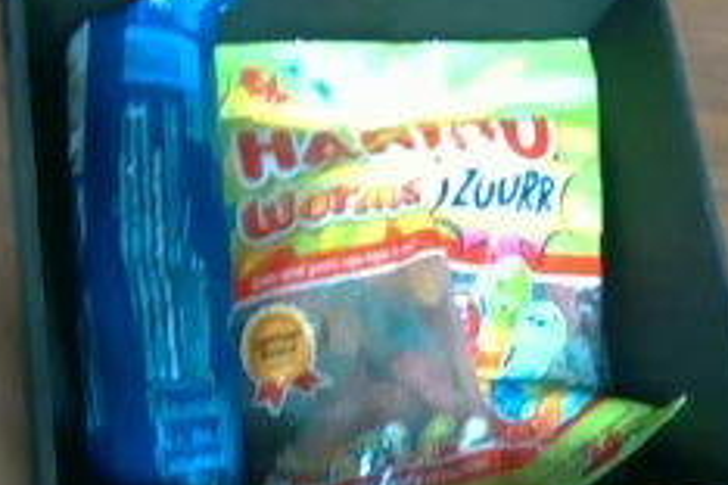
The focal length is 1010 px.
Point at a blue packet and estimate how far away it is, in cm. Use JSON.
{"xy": [154, 265], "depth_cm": 27.7}
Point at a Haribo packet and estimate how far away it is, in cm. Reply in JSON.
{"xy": [409, 150], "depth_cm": 33.3}
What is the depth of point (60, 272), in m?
0.295
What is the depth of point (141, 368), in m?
0.267
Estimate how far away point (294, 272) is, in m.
0.314
